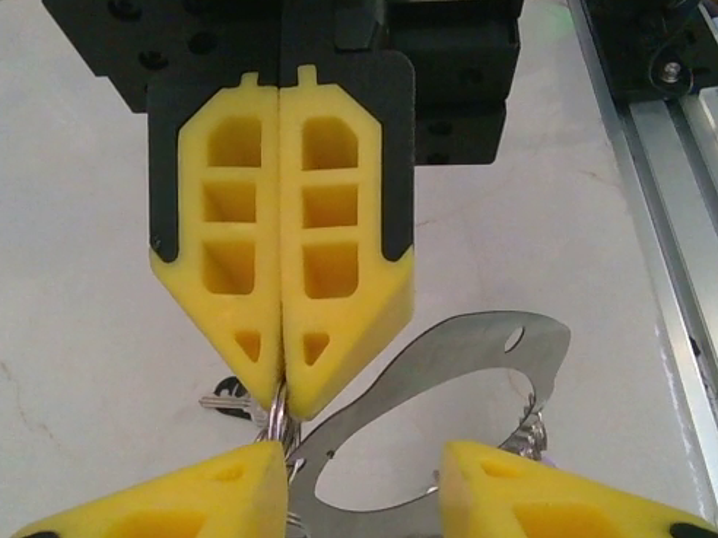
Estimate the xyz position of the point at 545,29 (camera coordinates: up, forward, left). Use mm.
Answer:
(181, 429, -141)

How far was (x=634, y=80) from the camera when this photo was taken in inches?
14.44

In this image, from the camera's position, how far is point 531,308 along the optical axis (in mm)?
308

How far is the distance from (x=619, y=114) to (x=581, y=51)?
0.217ft

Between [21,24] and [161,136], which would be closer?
[161,136]

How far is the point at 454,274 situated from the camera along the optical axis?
33.1 cm

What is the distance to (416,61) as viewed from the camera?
0.434 ft

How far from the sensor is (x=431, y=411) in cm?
29.0

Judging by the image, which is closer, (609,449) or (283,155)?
(283,155)

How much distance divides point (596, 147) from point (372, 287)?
30.2cm

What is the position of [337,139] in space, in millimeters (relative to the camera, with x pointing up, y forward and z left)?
(25, 110, 4)

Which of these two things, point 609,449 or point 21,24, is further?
point 21,24

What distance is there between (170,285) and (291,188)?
3.0 centimetres

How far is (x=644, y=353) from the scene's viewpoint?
0.282 m

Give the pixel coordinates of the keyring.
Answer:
(456, 347)

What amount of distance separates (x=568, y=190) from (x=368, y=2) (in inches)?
10.49

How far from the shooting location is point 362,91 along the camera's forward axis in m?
0.106

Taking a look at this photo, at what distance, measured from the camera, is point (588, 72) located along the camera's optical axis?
0.397 meters
